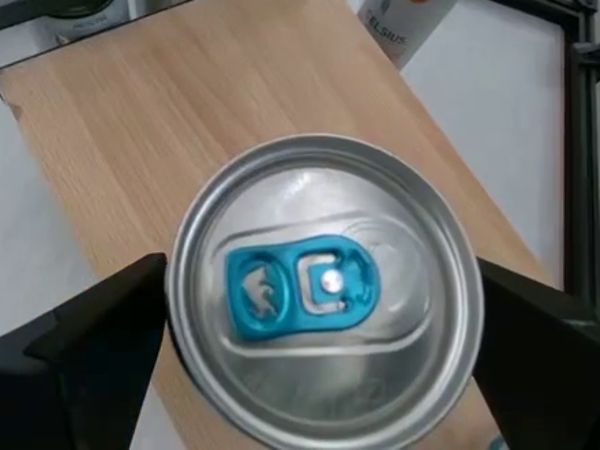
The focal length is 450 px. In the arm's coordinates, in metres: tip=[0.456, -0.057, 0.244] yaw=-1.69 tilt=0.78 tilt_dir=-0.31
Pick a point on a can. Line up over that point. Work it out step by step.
Can: pixel (325, 280)
Spot straight below the gripper: (304, 278)
Gap right in the image: about -0.002 m
Gap up in the image: about -0.005 m
Image right, in the arm's axes = (cos(yaw), sin(yaw)) = (cos(-1.69), sin(-1.69)) = (-0.119, -0.993)
Image up, in the arm's axes = (-sin(yaw), cos(yaw)) = (0.993, -0.119)
Move = gap right * image right + gap up * image up = -0.002 * (-0.119, -0.993) + (-0.005) * (0.993, -0.119) = (-0.005, 0.003) m
Goal = tip + move = (0.456, -0.057) + (-0.005, 0.003) = (0.451, -0.054) m
Length of the move = sqrt((-0.005)^2 + 0.003^2) = 0.006 m
Lined up already (within 0.02 m)? 0.006 < 0.02, so yes
